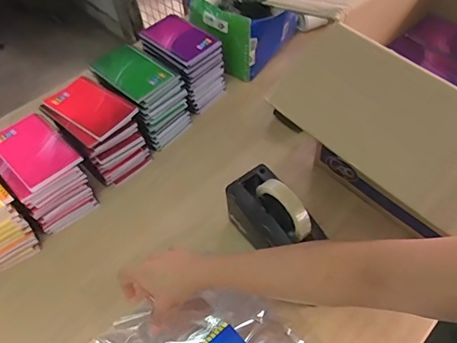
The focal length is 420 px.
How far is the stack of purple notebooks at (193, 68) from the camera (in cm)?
81.6
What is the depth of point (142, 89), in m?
0.70
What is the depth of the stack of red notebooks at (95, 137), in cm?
71.1
